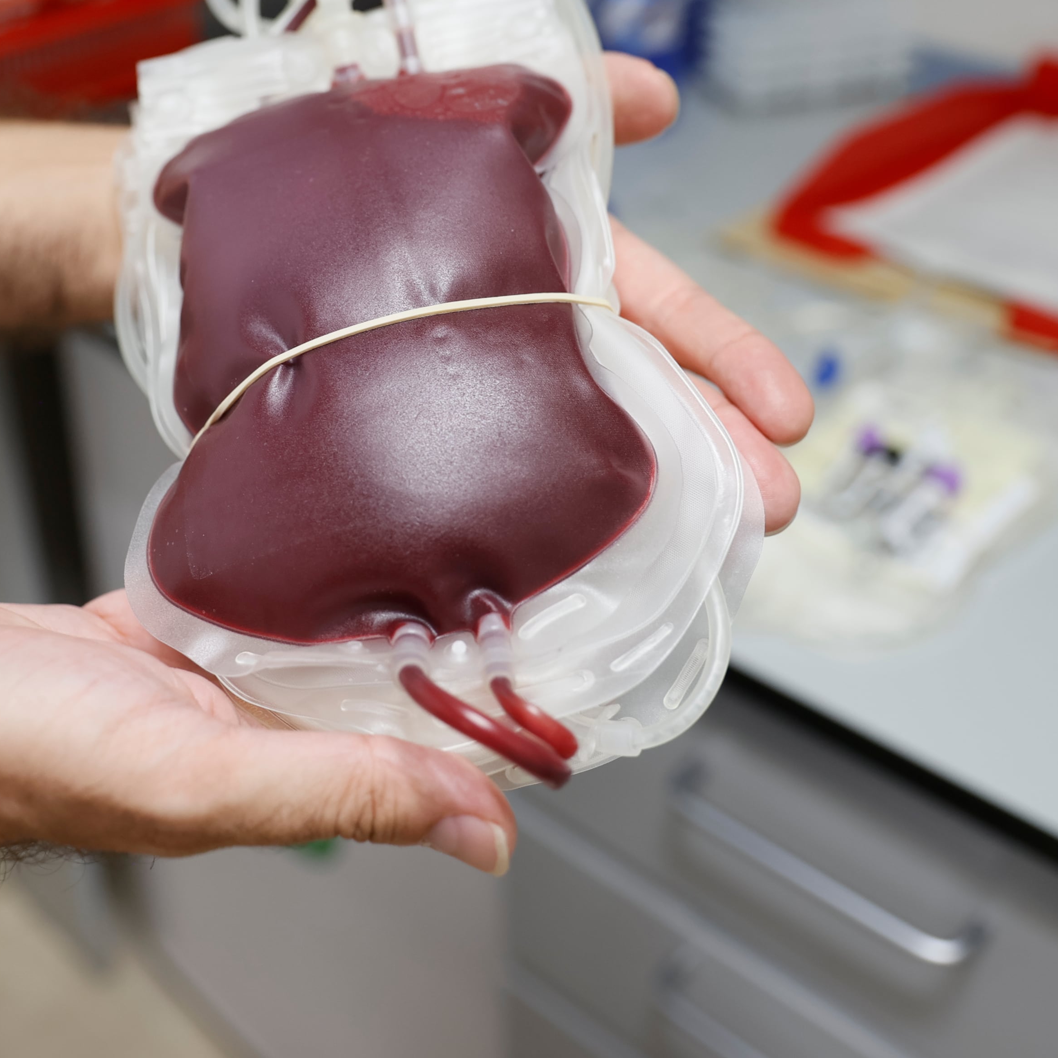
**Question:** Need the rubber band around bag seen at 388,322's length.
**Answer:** Approximately 10.3 cm.

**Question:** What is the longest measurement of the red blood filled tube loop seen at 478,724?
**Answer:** It comes to about 4.5 cm.

